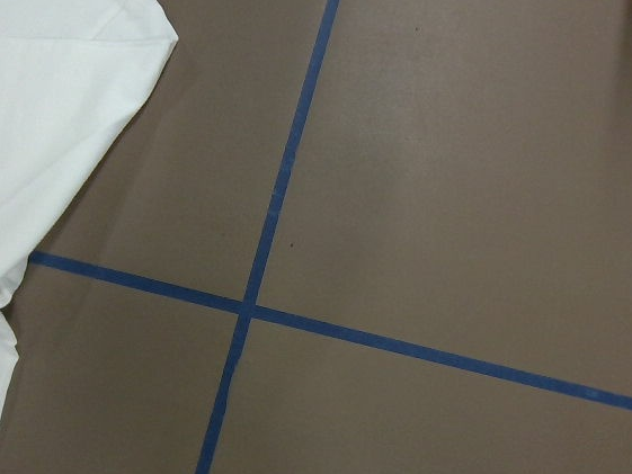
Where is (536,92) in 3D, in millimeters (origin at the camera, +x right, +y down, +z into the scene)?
(189, -123, 441)

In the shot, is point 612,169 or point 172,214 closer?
point 172,214

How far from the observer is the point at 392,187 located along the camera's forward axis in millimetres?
422

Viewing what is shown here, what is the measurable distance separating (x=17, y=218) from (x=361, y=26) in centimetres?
30.9

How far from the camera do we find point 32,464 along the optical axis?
1.234 ft

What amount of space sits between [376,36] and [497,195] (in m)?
0.168

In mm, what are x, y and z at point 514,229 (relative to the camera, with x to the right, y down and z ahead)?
(162, -6, 423)

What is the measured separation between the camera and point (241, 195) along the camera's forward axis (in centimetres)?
41.3

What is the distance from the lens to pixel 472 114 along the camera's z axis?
43.5 centimetres

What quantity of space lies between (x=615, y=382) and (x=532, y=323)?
0.081 metres

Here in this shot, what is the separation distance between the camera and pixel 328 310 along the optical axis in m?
0.405

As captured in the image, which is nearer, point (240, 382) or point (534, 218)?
point (240, 382)

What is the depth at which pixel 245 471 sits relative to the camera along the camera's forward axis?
15.15 inches

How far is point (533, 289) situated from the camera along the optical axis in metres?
0.417

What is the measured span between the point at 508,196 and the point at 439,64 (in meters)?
0.126

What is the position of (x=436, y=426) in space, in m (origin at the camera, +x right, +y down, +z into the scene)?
(0.092, 0.145, 0.398)

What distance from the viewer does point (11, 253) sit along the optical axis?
36.8 centimetres

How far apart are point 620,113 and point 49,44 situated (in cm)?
48.0

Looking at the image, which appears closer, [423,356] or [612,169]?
[423,356]

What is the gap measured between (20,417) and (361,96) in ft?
1.167

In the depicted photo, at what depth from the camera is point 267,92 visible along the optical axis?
0.427 meters
